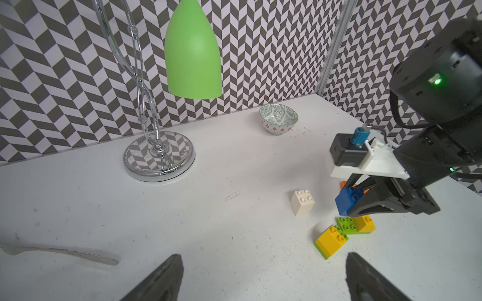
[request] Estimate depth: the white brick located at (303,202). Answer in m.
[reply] The camera is 0.319 metres from the white brick located at (303,202).
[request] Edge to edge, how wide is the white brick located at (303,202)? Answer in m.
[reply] My estimate is 0.046 metres.
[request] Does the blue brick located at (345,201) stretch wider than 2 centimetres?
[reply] yes
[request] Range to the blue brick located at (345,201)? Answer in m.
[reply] It's 0.288 metres away.
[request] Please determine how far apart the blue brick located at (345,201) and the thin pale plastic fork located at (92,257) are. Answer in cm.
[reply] They're about 39.6 centimetres apart.
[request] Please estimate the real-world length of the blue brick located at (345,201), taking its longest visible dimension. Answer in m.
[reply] I'd say 0.050 metres.
